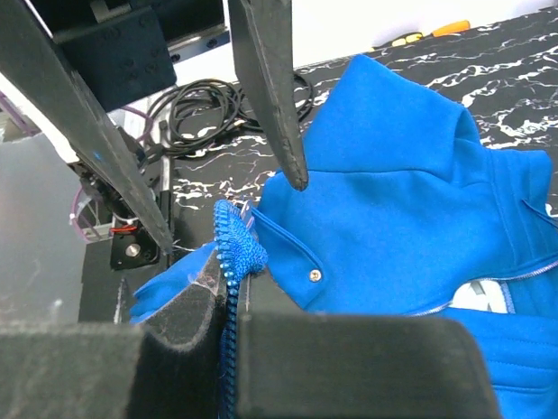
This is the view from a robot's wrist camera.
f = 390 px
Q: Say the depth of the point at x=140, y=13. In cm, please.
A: 14.9 centimetres
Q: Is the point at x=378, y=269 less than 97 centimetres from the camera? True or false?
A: true
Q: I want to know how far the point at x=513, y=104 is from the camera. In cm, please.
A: 59.5 centimetres
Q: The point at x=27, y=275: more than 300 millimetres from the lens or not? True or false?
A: true
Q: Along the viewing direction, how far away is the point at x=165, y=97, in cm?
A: 73.1 centimetres
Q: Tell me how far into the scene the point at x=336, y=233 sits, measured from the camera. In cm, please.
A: 46.7 centimetres
